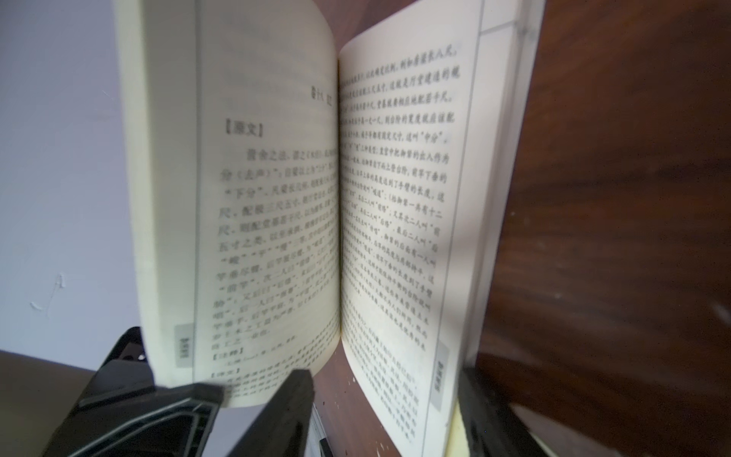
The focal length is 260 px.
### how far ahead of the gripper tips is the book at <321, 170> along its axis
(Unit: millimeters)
71mm.

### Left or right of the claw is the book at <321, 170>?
Left.

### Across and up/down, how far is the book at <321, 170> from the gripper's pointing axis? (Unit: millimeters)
Left 31mm / up 54mm.

